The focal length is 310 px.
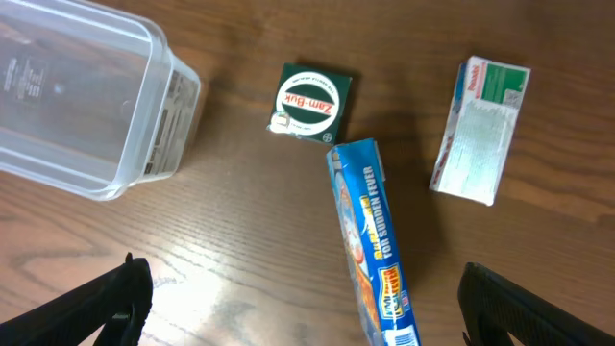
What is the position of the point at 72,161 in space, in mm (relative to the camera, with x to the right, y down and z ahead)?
(-244, -10, 325)

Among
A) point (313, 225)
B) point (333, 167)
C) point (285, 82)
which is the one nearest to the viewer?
point (333, 167)

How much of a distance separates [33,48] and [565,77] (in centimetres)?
53.0

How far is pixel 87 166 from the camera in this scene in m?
0.324

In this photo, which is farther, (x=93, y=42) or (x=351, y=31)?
(x=93, y=42)

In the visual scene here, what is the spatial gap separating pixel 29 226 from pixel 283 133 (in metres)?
0.297

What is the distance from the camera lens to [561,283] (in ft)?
0.940

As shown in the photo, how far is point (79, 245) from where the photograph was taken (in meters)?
0.328

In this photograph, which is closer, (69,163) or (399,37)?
(399,37)

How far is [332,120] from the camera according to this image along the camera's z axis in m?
0.277

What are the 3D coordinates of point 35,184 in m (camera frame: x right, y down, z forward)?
(-0.289, 0.013, 0.331)

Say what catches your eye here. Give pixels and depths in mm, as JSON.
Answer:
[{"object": "blue box", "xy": [370, 239], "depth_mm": 200}, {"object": "green Zam-Buk tin", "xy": [309, 102], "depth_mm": 278}, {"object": "green-and-white box", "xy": [479, 130], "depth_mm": 262}]

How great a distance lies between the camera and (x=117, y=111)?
320 mm

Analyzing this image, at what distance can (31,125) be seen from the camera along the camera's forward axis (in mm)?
329

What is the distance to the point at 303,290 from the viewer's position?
308 millimetres

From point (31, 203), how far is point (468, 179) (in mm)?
439

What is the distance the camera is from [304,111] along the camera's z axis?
27.8 centimetres

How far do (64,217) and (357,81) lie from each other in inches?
13.24
